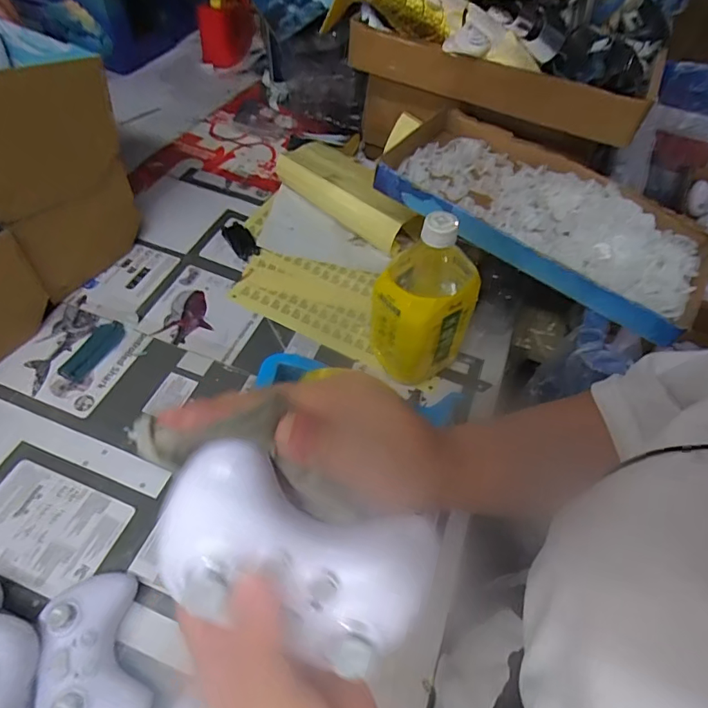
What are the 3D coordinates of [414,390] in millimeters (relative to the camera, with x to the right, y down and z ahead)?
(70, 42, 544)

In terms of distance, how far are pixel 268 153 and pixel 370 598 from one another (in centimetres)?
78.2

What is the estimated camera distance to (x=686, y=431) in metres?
0.202

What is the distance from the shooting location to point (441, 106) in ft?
2.159

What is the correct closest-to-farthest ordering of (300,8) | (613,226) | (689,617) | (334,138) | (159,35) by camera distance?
(689,617) < (613,226) < (300,8) < (334,138) < (159,35)

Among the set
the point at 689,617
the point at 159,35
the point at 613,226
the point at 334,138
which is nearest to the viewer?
the point at 689,617

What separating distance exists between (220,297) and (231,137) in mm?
387

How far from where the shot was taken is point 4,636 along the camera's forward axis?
32.5 centimetres

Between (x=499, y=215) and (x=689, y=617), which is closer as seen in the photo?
(x=689, y=617)

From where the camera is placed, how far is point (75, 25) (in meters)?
0.911

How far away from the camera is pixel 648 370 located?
0.310m

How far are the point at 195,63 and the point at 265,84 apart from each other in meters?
0.223

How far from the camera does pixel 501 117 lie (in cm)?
60.2

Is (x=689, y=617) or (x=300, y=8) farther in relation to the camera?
(x=300, y=8)

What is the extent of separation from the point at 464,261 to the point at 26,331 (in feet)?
1.598

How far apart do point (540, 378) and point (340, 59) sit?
57.9 centimetres

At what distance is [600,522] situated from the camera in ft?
0.650

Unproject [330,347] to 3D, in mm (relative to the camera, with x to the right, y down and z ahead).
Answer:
(-29, -7, 573)

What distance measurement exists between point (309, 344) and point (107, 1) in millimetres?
792

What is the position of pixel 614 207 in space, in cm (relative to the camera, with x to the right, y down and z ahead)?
(30.8, -17.3, 55.8)

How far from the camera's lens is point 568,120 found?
56.4cm

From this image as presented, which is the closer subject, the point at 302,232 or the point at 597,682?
the point at 597,682

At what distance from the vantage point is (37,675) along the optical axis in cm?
32.8
